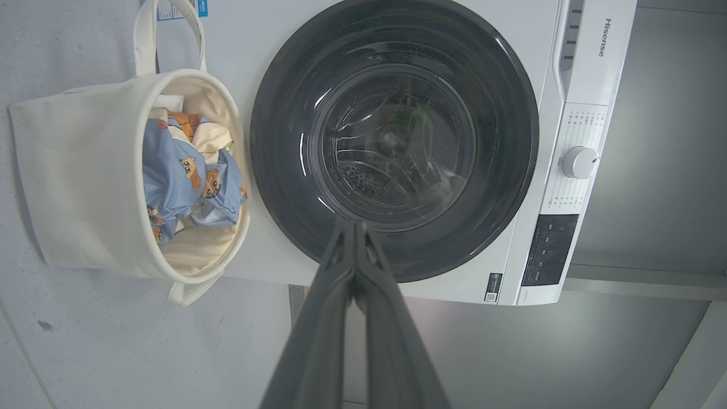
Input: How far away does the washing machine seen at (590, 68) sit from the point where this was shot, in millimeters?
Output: 423mm
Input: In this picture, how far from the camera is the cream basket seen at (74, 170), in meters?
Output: 0.315m
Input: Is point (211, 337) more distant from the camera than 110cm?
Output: No
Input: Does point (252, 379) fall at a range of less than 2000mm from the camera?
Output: Yes
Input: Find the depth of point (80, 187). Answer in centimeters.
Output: 31.7cm
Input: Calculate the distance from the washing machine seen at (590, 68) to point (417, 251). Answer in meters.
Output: 0.413m
